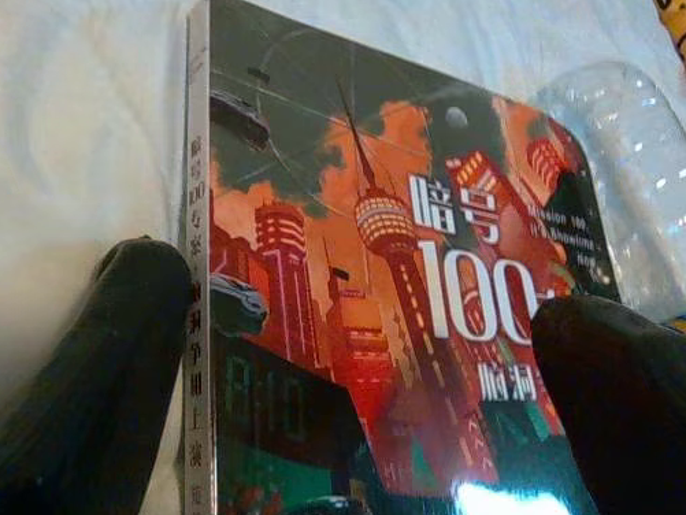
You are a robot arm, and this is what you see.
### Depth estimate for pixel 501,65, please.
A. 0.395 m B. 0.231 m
B

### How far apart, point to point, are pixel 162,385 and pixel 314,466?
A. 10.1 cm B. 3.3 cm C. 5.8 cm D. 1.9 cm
B

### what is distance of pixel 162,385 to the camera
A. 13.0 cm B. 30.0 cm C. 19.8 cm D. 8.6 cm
D

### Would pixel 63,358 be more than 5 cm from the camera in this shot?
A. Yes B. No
A

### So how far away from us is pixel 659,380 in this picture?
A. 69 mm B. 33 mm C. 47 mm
A

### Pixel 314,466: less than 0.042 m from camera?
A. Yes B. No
B

